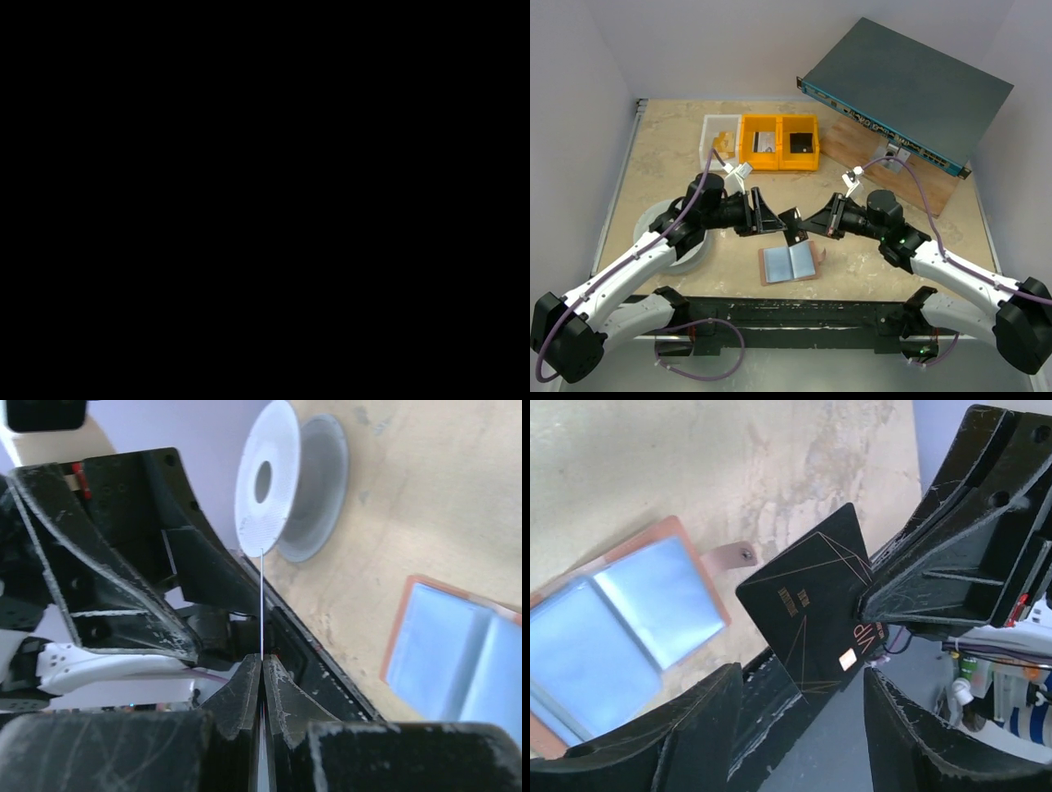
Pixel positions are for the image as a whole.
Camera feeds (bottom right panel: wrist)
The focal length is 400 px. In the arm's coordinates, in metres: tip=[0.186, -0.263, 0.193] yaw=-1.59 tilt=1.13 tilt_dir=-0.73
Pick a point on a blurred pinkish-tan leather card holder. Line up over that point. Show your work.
Blurred pinkish-tan leather card holder: at (582, 632)
Going straight down, the gripper lands at: (584, 631)
Offset right in the image ≈ -0.001 m
Offset up in the image ≈ 0.000 m
Image right, in the arm's axes = (cos(yaw), sin(yaw)) = (cos(-1.59), sin(-1.59)) = (-0.019, -1.000)
Image up, in the arm's axes = (-sin(yaw), cos(yaw)) = (1.000, -0.019)
Move = offset right · image right + offset up · image up = -0.001 · (-0.019, -1.000) + 0.000 · (1.000, -0.019) = (0.000, 0.001) m
Target = tip + move = (0.186, -0.263) + (0.000, 0.001) = (0.186, -0.262) m
Distance to move = √(0.000² + 0.001²) = 0.001 m
Lined up before the move (within 0.02 m)? 0.001 < 0.02, so yes
